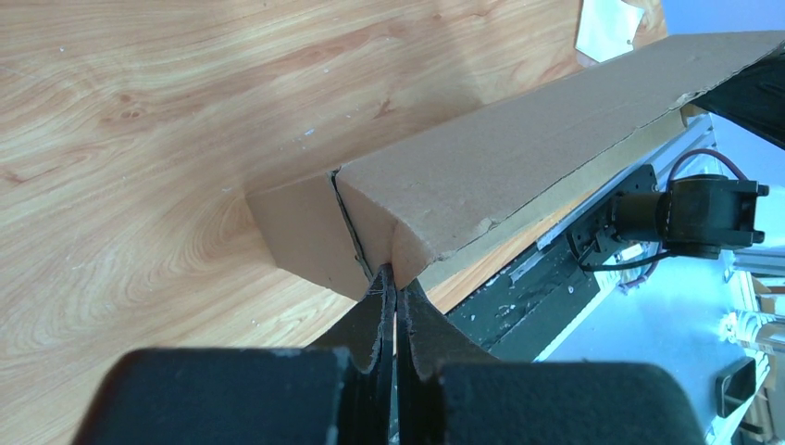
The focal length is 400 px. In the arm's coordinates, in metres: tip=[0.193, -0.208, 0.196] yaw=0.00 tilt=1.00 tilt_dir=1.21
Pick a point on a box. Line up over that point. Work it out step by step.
Box: at (417, 206)
Where the gripper would land: (356, 265)
Error right in the picture: about -0.002 m
Error up in the picture: about 0.024 m
Picture right, in the arm's axes = (cos(yaw), sin(yaw)) = (cos(0.00), sin(0.00)) = (1.000, 0.000)
Picture up, in the arm's axes = (-sin(yaw), cos(yaw)) = (0.000, 1.000)
Move = error right * picture right + error up * picture up = -0.002 * (1.000, 0.000) + 0.024 * (0.000, 1.000) = (-0.002, 0.024) m
New position = tip + move = (0.193, -0.208) + (-0.002, 0.024) = (0.191, -0.184) m
Distance to move = sqrt((-0.002)^2 + 0.024^2) = 0.024 m
Lined up before moving (within 0.02 m)? 0.024 >= 0.02, so no
